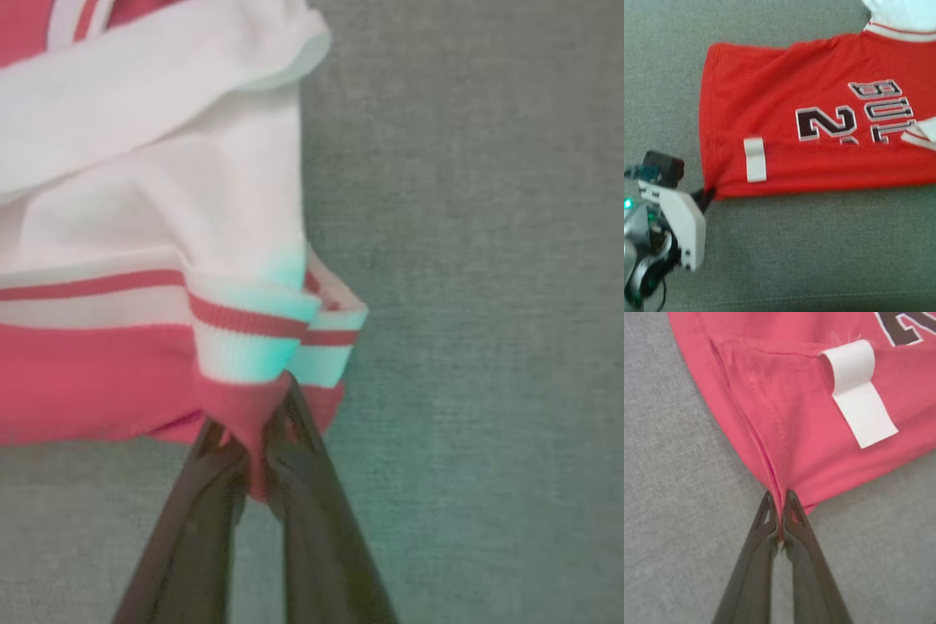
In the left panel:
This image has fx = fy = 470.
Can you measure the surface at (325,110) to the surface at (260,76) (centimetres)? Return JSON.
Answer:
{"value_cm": 5.4}
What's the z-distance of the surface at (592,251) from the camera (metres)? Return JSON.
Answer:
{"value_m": 0.140}
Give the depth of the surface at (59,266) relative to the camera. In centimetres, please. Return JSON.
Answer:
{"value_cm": 9.7}
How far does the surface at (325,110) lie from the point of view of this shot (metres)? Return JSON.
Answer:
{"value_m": 0.142}
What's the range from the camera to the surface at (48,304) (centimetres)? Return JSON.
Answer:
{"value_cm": 10.2}
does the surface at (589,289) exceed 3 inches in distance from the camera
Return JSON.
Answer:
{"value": true}
